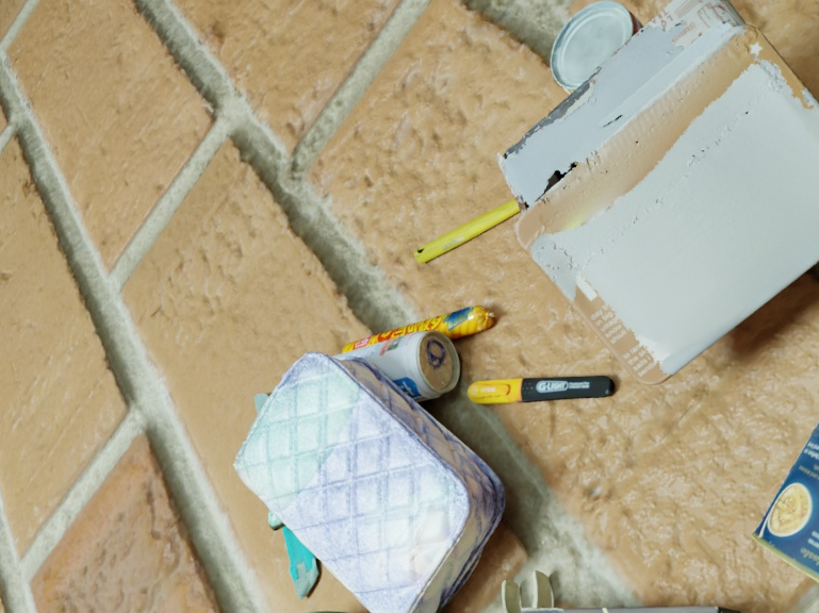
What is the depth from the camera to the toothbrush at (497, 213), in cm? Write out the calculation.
Edge pixels: (414, 256), (573, 166)
Actual size across the line of sight: about 14.5 cm
Size in pixels = sqrt((573 - 414)^2 + (256 - 166)^2) = 183 px
Focal length: about 980 px
Distance from the camera = focal length * actual size / size in pixels = 980 * 14.5 / 183 = 77.7 cm
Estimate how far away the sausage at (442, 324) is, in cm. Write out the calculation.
Edge pixels: (342, 352), (490, 310)
Actual size across the line of sight: about 12.4 cm
Size in pixels = sqrt((490 - 342)^2 + (352 - 310)^2) = 154 px
Distance from the camera = focal length * actual size / size in pixels = 980 * 12.4 / 154 = 78.9 cm
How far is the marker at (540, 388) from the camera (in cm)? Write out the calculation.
Edge pixels: (467, 393), (615, 384)
Actual size across the line of sight: about 10.6 cm
Size in pixels = sqrt((615 - 467)^2 + (393 - 384)^2) = 148 px
Distance from the camera = focal length * actual size / size in pixels = 980 * 10.6 / 148 = 70.2 cm
